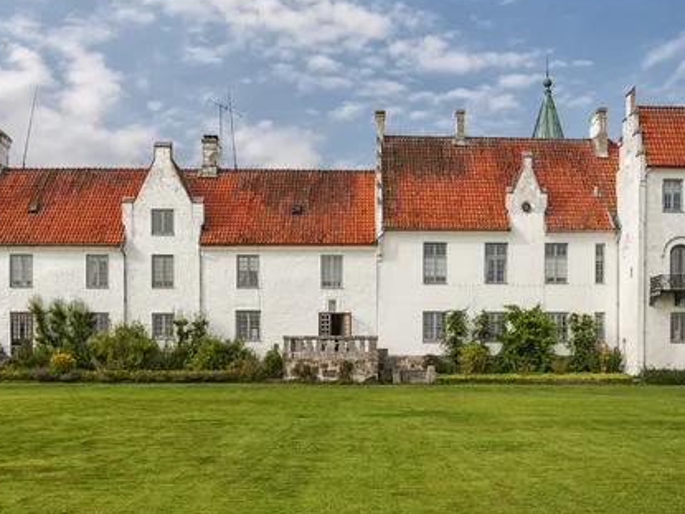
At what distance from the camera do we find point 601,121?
131 feet

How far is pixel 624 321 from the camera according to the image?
3667 cm

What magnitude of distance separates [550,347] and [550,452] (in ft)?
71.1

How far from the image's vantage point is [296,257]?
3656cm

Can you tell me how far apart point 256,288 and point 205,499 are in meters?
25.7

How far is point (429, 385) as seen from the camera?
30554 mm

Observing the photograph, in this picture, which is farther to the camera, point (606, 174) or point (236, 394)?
point (606, 174)

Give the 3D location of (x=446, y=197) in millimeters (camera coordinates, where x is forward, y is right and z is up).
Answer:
(37561, 4675, 2691)

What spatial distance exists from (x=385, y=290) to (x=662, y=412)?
1629cm

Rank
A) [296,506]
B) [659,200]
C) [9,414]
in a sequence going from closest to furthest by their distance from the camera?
[296,506] < [9,414] < [659,200]

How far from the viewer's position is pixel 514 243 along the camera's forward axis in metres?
37.0

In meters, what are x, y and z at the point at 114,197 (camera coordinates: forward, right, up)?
(37.81, -10.63, 2.77)

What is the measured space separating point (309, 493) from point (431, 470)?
252 cm

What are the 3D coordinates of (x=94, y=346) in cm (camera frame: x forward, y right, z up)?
(3392, -1033, -373)

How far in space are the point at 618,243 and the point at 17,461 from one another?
29825 mm

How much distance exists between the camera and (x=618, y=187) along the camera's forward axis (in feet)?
125

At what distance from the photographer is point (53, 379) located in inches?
1231

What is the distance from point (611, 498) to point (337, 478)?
12.5 ft

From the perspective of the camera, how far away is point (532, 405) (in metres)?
23.0

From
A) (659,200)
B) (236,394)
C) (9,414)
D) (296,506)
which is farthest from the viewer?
(659,200)

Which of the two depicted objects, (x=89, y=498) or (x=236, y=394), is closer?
(x=89, y=498)

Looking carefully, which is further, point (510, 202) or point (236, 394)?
point (510, 202)

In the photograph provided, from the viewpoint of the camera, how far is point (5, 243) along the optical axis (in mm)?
35556
